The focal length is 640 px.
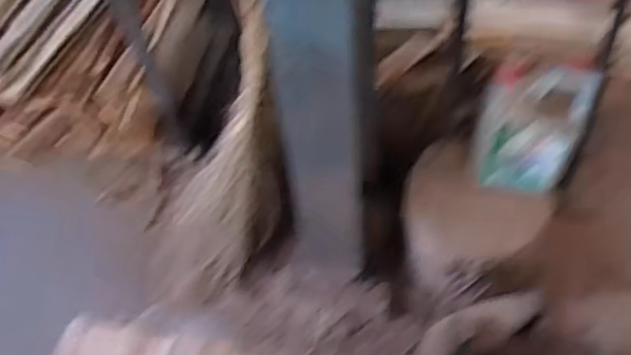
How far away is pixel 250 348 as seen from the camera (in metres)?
1.379

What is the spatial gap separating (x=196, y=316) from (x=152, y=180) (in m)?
0.454

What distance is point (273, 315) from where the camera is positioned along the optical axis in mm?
1400

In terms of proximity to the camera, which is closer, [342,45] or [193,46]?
[342,45]

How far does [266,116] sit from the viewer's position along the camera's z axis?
132.4 cm

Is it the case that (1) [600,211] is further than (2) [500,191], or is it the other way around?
(1) [600,211]

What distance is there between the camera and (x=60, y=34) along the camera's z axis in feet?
5.192

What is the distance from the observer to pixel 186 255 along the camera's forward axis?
1.420m

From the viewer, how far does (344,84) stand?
1.000 metres

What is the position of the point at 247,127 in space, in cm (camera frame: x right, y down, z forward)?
(-13.9, -10.1, 135.3)

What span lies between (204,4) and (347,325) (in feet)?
2.849

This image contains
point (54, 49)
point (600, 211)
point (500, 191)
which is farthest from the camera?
point (54, 49)

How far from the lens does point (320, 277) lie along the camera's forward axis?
140.7cm

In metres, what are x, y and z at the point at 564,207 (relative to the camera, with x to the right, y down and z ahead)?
(0.541, 0.067, 1.366)

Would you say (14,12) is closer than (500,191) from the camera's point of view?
No

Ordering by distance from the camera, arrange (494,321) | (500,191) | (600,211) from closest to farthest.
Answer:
(494,321)
(500,191)
(600,211)

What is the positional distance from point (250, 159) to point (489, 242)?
1.693 feet

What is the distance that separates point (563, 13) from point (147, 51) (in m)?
0.855

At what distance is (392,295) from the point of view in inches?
55.37

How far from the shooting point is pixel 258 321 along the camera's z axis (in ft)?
4.595

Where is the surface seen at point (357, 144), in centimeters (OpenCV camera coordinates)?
(7.2, -5.4, 108.5)

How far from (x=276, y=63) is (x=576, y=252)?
0.808 meters

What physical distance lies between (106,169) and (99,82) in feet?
0.861
